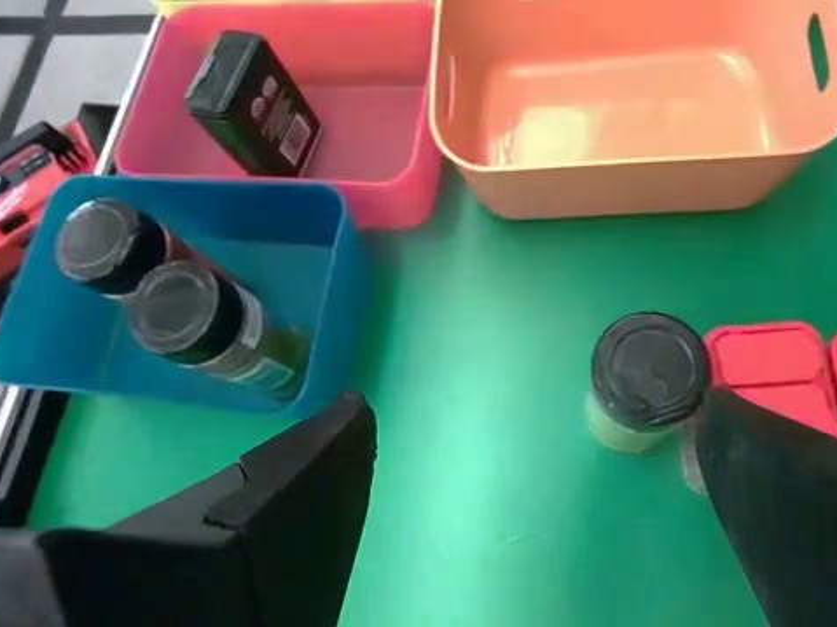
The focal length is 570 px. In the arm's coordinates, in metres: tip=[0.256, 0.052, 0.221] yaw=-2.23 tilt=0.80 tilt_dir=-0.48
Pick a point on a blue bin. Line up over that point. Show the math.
Blue bin: at (264, 276)
Going straight down, the gripper lands at: (572, 524)
Offset right in the picture: about -0.192 m
Offset up in the picture: about 0.155 m
Picture right, in the arm's axes = (cos(yaw), sin(yaw)) = (cos(-2.23), sin(-2.23)) = (-0.612, -0.790)
Picture up, in the arm's axes = (-sin(yaw), cos(yaw)) = (0.790, -0.612)
Move = offset right * picture right + offset up * picture up = -0.192 * (-0.612, -0.790) + 0.155 * (0.790, -0.612) = (0.240, 0.057) m
Goal = tip + move = (0.256, 0.052) + (0.240, 0.057) = (0.496, 0.109) m
Distance to move = sqrt(0.240^2 + 0.057^2) = 0.247 m
Lined up before moving (within 0.02 m)? 0.247 >= 0.02, so no
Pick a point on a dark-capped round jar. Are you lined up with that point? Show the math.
Dark-capped round jar: at (649, 371)
Going straight down, the gripper lands at: (572, 524)
Offset right in the picture: about 0.035 m
Offset up in the picture: about 0.045 m
Picture right, in the arm's axes = (cos(yaw), sin(yaw)) = (cos(-2.23), sin(-2.23)) = (-0.612, -0.790)
Picture up, in the arm's axes = (-sin(yaw), cos(yaw)) = (0.790, -0.612)
Move = offset right * picture right + offset up * picture up = 0.035 * (-0.612, -0.790) + 0.045 * (0.790, -0.612) = (0.014, -0.055) m
Goal = tip + move = (0.256, 0.052) + (0.014, -0.055) = (0.270, -0.003) m
Distance to move = sqrt(0.014^2 + (-0.055)^2) = 0.057 m
Lined up (within 0.02 m)? 0.057 >= 0.02, so no
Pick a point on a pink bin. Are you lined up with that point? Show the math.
Pink bin: at (338, 121)
Going straight down, the gripper lands at: (572, 524)
Offset right in the picture: about -0.149 m
Offset up in the picture: about 0.270 m
Picture right, in the arm's axes = (cos(yaw), sin(yaw)) = (cos(-2.23), sin(-2.23)) = (-0.612, -0.790)
Picture up, in the arm's axes = (-sin(yaw), cos(yaw)) = (0.790, -0.612)
Move = offset right * picture right + offset up * picture up = -0.149 * (-0.612, -0.790) + 0.270 * (0.790, -0.612) = (0.304, -0.048) m
Goal = tip + move = (0.256, 0.052) + (0.304, -0.048) = (0.560, 0.004) m
Distance to move = sqrt(0.304^2 + (-0.048)^2) = 0.308 m
Lined up (within 0.02 m)? 0.308 >= 0.02, so no
